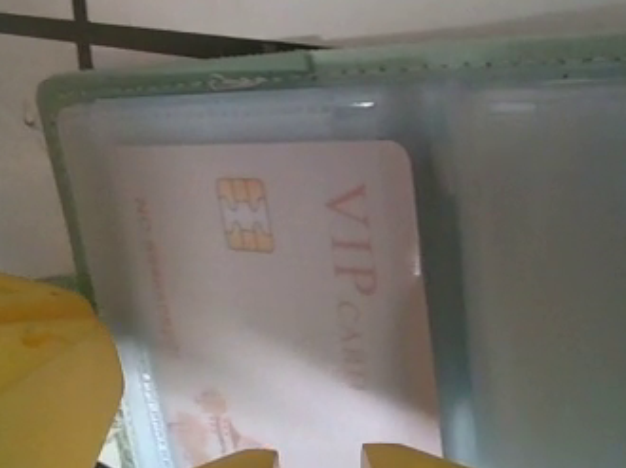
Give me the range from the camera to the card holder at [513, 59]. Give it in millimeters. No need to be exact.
I'd say 89 millimetres.

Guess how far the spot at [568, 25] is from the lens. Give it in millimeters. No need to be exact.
That's 85 millimetres.

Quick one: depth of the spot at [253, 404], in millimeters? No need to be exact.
Around 124 millimetres.

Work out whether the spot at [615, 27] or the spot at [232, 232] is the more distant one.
The spot at [232, 232] is the farther one.

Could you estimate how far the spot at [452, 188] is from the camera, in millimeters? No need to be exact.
Looks like 92 millimetres.

